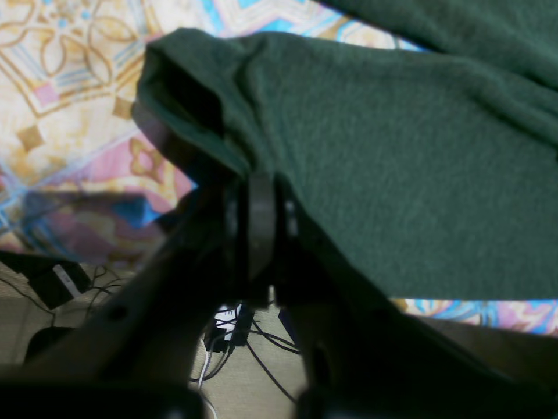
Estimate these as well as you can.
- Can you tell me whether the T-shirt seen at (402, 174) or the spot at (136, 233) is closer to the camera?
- The spot at (136, 233)
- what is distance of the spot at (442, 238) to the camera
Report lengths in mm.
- About 180 mm
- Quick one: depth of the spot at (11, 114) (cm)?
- About 10.7 cm
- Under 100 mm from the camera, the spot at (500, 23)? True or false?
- False
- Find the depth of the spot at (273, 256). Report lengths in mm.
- About 97 mm
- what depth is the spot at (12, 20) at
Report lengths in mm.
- About 104 mm
